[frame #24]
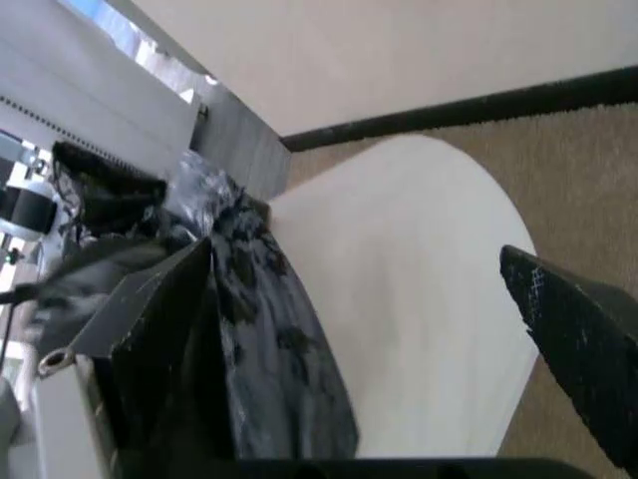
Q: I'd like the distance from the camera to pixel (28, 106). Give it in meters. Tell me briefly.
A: About 0.982 m.
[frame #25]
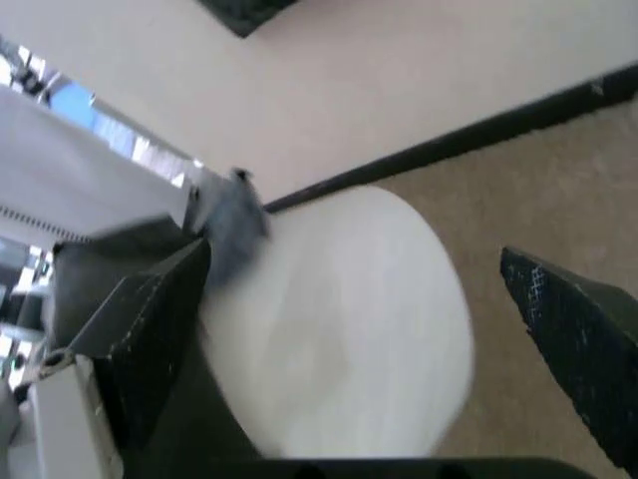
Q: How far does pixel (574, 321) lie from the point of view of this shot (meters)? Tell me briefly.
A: Somewhere near 0.083 m.
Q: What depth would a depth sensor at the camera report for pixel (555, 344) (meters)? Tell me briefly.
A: It's roughly 0.091 m from the lens.
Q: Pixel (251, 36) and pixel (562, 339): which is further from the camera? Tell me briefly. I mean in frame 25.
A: pixel (251, 36)
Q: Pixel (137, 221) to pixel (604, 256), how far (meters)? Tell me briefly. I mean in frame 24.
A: About 1.242 m apart.
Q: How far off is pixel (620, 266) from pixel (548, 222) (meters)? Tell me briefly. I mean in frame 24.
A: It's about 0.096 m.
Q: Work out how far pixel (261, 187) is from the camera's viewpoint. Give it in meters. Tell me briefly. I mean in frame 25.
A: Somewhere near 0.885 m.
